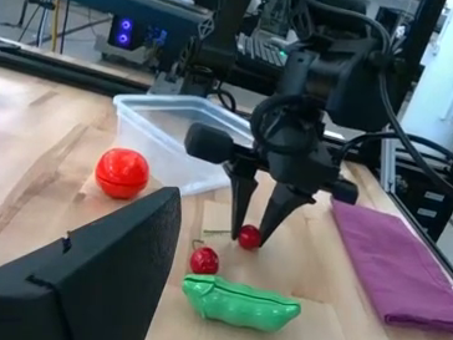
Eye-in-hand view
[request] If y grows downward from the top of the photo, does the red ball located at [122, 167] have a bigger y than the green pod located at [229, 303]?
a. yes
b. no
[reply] b.
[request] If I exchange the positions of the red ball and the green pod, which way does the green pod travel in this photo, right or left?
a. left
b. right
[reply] a.
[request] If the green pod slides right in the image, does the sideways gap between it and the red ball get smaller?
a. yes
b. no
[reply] b.
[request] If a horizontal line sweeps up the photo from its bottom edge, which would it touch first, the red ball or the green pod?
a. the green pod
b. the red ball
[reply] a.
